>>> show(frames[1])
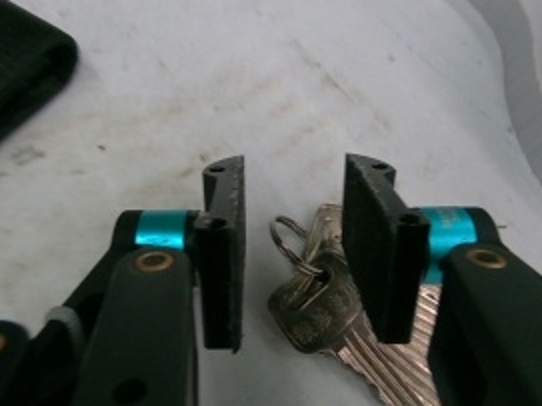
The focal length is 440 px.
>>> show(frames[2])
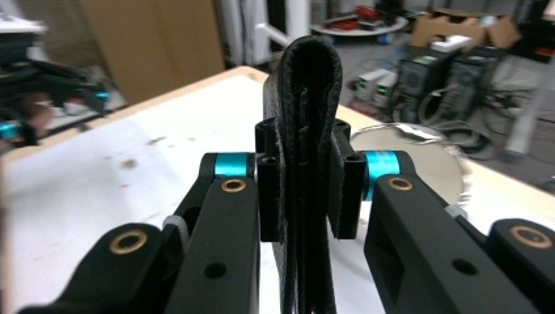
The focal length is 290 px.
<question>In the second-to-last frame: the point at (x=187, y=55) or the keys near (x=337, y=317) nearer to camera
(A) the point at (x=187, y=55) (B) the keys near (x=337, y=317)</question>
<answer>B</answer>
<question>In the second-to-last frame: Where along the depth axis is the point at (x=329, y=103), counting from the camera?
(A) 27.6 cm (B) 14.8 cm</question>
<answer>B</answer>
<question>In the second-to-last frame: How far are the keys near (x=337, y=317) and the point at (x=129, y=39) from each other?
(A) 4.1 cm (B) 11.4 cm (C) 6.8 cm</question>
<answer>B</answer>
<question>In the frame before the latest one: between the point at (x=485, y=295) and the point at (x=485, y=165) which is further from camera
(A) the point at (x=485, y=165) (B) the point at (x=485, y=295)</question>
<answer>A</answer>
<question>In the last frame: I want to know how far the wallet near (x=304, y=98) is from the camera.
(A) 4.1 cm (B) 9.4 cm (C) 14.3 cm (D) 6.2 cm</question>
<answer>B</answer>
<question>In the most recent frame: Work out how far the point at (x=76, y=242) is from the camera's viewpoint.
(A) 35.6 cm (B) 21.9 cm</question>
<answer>A</answer>
